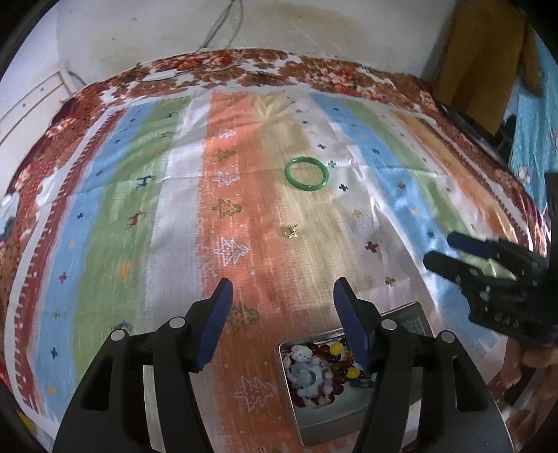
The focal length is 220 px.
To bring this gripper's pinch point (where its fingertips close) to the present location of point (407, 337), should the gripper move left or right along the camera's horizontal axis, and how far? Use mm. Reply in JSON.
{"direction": "right", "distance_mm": 48}

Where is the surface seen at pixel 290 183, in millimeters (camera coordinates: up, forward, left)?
(74, 338, -13)

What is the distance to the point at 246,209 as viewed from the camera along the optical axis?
0.975 feet

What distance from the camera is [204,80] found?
0.60 metres

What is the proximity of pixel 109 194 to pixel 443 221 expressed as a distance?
2.068 ft

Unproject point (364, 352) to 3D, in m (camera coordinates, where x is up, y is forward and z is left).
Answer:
(-0.045, 0.066, -0.030)

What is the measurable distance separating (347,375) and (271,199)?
0.25 m

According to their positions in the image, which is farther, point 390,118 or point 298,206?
point 390,118

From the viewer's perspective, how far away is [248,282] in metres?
0.24

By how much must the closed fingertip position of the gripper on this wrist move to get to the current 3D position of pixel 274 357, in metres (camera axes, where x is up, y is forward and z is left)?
(-0.094, 0.058, 0.008)

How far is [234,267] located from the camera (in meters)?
0.24

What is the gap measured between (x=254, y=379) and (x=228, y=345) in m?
0.04

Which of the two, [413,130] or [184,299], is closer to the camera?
[184,299]

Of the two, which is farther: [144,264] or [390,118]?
[390,118]

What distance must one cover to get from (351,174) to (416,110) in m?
0.80

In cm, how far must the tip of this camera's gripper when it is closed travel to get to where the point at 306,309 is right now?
11.1

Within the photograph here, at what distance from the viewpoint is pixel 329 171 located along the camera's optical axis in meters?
0.37

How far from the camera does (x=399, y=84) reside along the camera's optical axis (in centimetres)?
79.6

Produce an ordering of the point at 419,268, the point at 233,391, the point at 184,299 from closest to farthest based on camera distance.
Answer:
the point at 233,391 → the point at 184,299 → the point at 419,268

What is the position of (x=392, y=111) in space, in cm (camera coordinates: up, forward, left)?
(47.1, 67.4, -43.5)

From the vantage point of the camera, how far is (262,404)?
15.4cm

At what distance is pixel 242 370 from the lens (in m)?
0.17

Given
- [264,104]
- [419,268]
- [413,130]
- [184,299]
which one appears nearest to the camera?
[184,299]

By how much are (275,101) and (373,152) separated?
0.31 metres

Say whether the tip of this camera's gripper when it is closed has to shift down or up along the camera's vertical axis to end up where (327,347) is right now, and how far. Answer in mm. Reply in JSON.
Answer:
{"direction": "down", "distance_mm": 82}

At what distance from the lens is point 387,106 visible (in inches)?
27.53

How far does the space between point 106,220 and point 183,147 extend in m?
0.20
